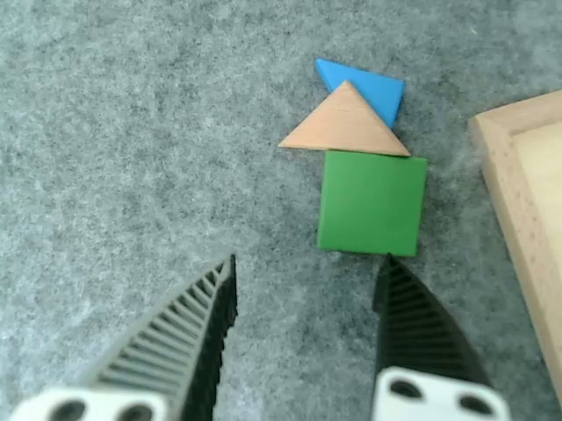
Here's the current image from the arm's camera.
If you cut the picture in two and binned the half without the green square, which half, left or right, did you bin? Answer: Left.
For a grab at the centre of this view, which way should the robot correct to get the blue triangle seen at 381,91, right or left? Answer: Right.
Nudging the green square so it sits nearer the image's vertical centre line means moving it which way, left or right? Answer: Left.
